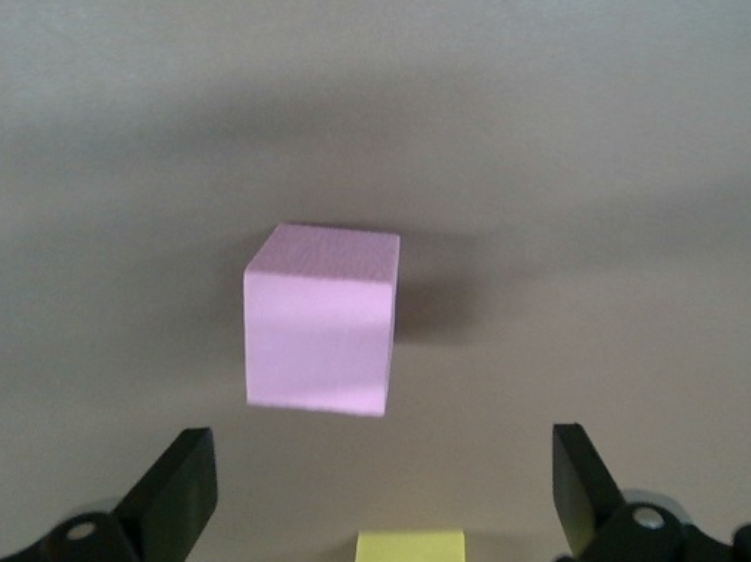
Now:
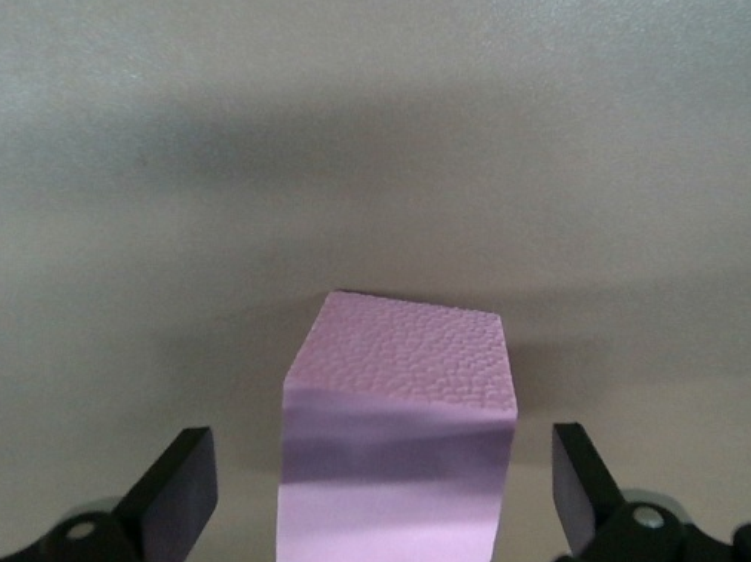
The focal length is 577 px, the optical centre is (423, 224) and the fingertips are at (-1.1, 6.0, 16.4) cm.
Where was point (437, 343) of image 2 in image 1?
[349, 251]
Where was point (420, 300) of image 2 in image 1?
[345, 227]
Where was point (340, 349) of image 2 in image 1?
[283, 255]
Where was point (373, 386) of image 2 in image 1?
[302, 273]
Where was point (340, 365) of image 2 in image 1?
[282, 263]
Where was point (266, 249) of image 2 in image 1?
[232, 196]
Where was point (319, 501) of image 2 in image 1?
[270, 347]
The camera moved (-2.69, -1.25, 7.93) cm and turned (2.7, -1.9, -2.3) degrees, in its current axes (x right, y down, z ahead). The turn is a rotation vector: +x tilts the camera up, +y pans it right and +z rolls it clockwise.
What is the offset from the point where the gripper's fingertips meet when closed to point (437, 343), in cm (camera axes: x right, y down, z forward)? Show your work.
In image 1: (349, 251)
Lens distortion: small
With the camera's turn undone = (349, 251) rotated by (-2.7, 1.9, 2.3) degrees = (367, 276)
Disparity in x = 367 − 437 = -70 px
Pixels from centre = 367 − 423 = -56 px
Depth = (focal length × move right − pixels from centre × move ahead) / disparity = (577 × (-2.69) − (-56) × 7.93) / (-70) = (-1552.13 − (-444.08)) / (-70) = -1108.05 / (-70) = 15.8 cm
Right of the camera = (x − centre x) × depth / focal length = (437 − 423) × 15.8 / 577 = 0.4 cm
Down from the camera = (y − centre y) × depth / focal length = (343 − 224) × 15.8 / 577 = 3.3 cm
From the fingertips = (right, down, depth) − fingertips = (0.4, 3.3, 15.8) − (-1.1, 6.0, 16.4) = (1.5, -2.7, -0.6) cm
Would the fingertips close on that exact spot? no
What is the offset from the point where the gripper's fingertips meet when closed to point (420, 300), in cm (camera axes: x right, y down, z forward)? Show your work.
In image 1: (345, 227)
Lens distortion: small
With the camera's turn undone = (345, 227) rotated by (-2.7, 1.9, 2.3) degrees = (364, 251)
Disparity in x = 364 − 420 = -56 px
Pixels from centre = 364 − 423 = -59 px
Depth = (focal length × move right − pixels from centre × move ahead) / disparity = (577 × (-2.69) − (-59) × 7.93) / (-56) = (-1552.13 − (-467.87)) / (-56) = -1084.26 / (-56) = 19.4 cm
Right of the camera = (x − centre x) × depth / focal length = (420 − 423) × 19.4 / 577 = -0.1 cm
Down from the camera = (y − centre y) × depth / focal length = (300 − 224) × 19.4 / 577 = 2.6 cm
From the fingertips = (right, down, depth) − fingertips = (-0.1, 2.6, 19.4) − (-1.1, 6.0, 16.4) = (1.0, -3.4, 3.0) cm
Would the fingertips close on that exact spot? no
